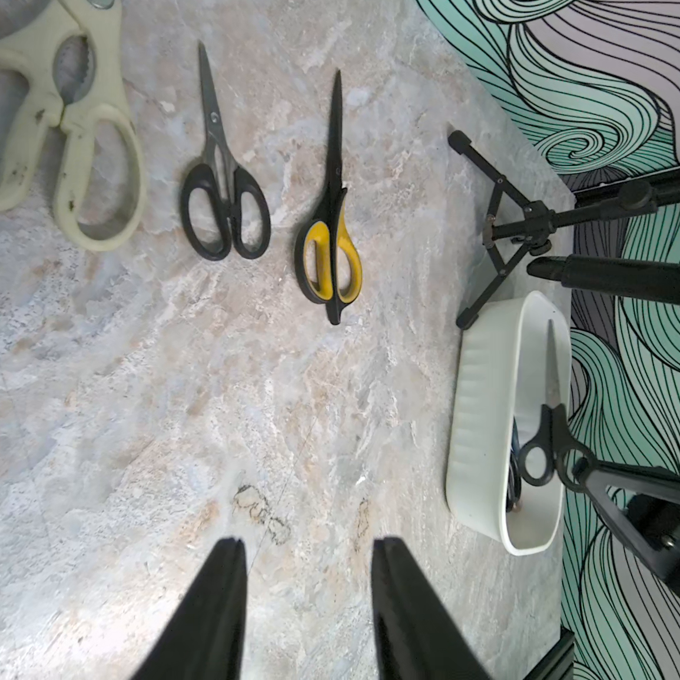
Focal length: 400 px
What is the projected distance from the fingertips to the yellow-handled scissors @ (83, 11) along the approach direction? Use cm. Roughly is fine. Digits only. 16
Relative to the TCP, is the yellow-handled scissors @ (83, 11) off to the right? no
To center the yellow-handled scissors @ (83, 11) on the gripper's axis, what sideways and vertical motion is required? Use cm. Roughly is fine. 10 left, 13 up
